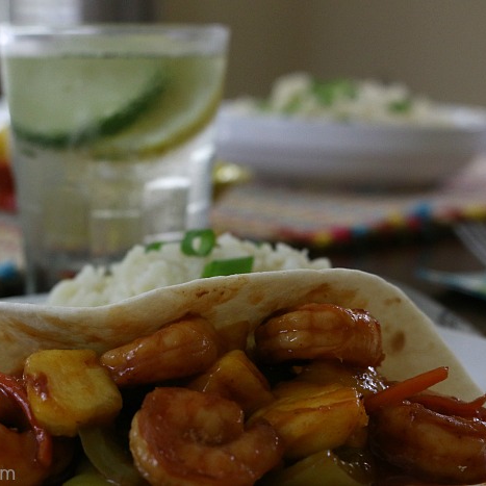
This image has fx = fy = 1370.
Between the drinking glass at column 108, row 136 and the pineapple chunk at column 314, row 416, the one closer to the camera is the pineapple chunk.
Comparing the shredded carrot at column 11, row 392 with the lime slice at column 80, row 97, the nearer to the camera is the shredded carrot.
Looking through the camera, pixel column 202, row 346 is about 0.347 m away.
